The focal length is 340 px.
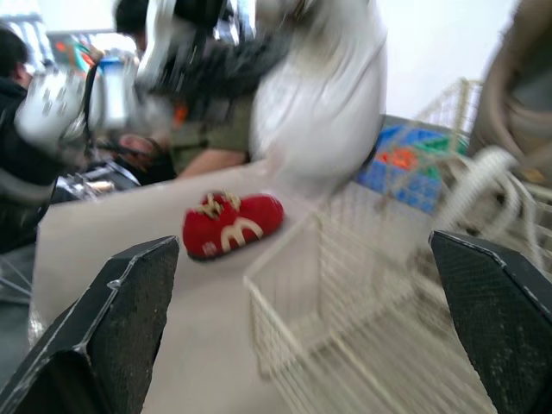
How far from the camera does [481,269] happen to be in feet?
0.25

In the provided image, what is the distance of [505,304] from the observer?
6.9 cm

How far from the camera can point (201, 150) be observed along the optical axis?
104.5cm

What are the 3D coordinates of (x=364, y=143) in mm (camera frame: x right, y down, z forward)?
(42, -31, 157)

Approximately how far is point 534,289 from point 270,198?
42.8 cm

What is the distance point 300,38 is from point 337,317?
25.8 cm

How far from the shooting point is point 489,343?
0.07m

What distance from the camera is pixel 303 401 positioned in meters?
0.26

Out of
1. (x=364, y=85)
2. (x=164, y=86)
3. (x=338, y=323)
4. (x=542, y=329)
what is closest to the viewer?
(x=542, y=329)

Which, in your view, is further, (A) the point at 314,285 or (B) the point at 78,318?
(A) the point at 314,285

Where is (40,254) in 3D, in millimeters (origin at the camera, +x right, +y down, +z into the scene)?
(-316, 60, 464)

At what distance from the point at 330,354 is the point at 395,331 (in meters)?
0.07

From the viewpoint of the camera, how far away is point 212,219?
43.4cm

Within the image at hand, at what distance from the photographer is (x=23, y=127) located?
0.948 feet

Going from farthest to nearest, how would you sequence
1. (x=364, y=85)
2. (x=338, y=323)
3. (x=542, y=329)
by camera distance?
(x=338, y=323)
(x=364, y=85)
(x=542, y=329)

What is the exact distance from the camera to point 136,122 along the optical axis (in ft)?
0.94

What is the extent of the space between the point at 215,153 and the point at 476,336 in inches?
33.02

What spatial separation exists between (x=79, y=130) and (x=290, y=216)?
311 mm

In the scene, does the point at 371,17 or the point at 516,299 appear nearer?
the point at 516,299

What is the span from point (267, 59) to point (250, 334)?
240mm

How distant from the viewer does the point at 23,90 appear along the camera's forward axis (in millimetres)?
316

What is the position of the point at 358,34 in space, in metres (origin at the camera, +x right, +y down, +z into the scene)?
(0.040, -0.082, 0.158)

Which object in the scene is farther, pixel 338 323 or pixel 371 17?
pixel 338 323
